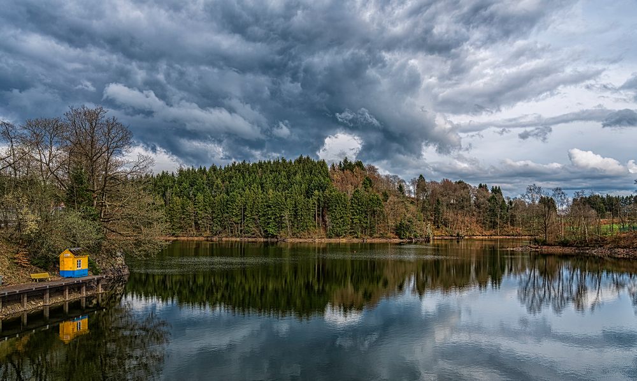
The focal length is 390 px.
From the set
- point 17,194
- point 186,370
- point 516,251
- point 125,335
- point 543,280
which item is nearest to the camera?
point 186,370

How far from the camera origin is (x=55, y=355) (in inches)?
738

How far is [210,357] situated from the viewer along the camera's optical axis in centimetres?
1917

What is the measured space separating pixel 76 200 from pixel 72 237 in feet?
25.1

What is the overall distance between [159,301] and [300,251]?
45354mm

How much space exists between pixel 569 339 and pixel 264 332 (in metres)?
18.1

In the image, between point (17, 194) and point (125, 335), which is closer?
point (125, 335)

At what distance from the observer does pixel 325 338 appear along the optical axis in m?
22.4

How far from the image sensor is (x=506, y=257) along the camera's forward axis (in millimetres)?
65688

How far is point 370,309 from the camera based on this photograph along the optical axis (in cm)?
3002

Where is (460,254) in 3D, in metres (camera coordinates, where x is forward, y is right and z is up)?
(69.88, 25.47, -11.40)

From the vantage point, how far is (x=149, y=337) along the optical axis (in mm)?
22141

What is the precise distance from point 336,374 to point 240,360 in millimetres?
4846

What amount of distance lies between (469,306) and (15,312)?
32.1 metres

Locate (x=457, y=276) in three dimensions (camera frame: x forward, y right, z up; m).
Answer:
(45.81, 16.25, -10.09)

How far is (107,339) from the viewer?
21.3 m

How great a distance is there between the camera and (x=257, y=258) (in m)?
60.1

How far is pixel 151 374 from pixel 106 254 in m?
27.0

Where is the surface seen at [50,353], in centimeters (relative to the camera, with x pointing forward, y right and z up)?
(1902, -1304, -791)

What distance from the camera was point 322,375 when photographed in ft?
56.6

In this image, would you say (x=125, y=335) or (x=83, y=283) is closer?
(x=125, y=335)

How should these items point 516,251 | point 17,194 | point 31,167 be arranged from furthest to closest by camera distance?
1. point 516,251
2. point 31,167
3. point 17,194
